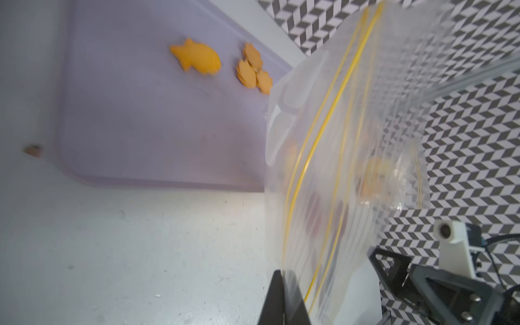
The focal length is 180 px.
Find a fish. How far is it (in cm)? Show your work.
Position in the image: (197, 59)
Endpoints: (181, 67), (211, 47)
Size in pixels = √((211 - 181)² + (67 - 47)²) = 36 px
True size ≈ 5.3 cm
Depth = focal length · true size / size in pixels = 180 · 5.3 / 36 = 26.5 cm
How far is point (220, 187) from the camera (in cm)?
26.3
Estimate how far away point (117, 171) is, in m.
0.182
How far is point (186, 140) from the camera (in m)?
0.236
